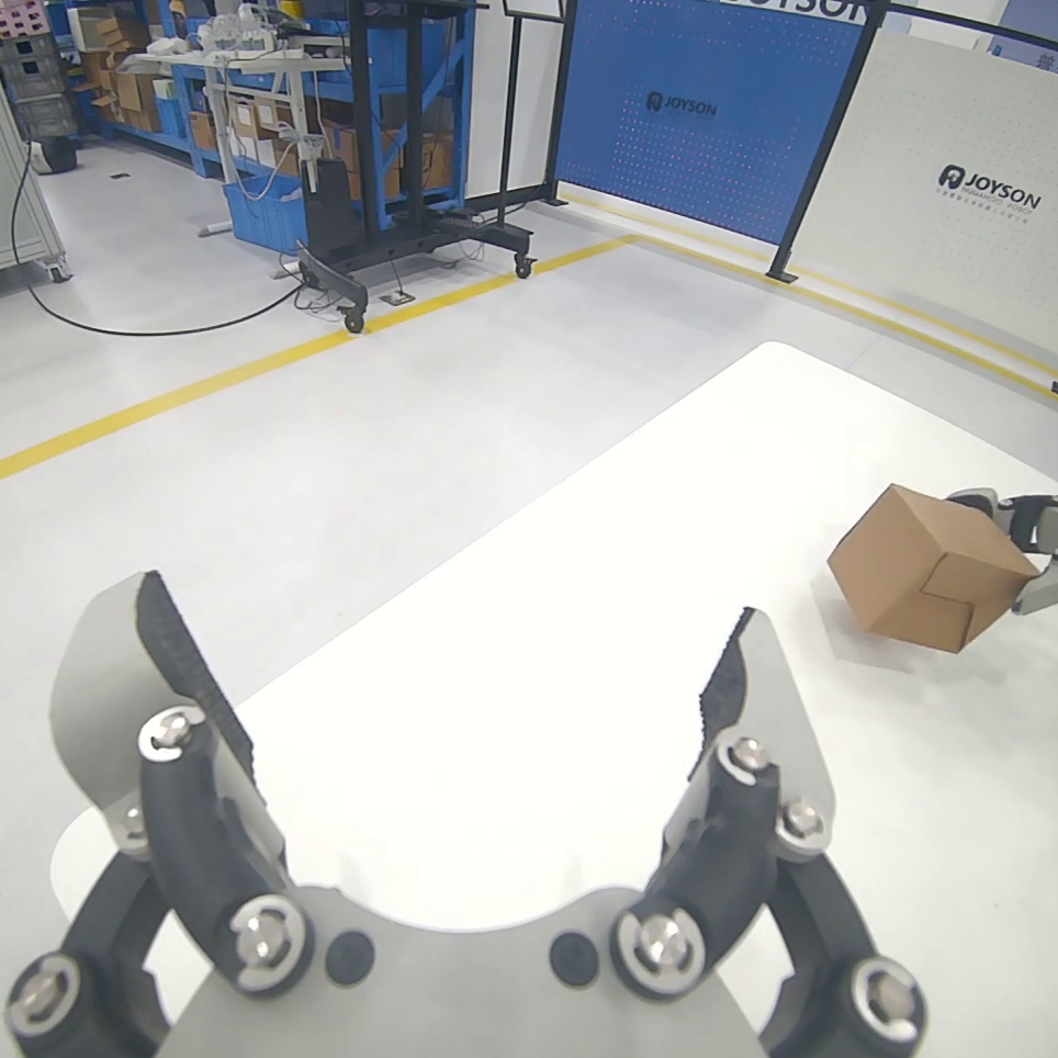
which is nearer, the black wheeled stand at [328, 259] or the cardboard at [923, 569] cardboard
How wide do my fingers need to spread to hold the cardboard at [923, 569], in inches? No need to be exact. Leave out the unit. 4
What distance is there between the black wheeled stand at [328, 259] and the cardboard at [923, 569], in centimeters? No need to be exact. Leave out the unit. 225
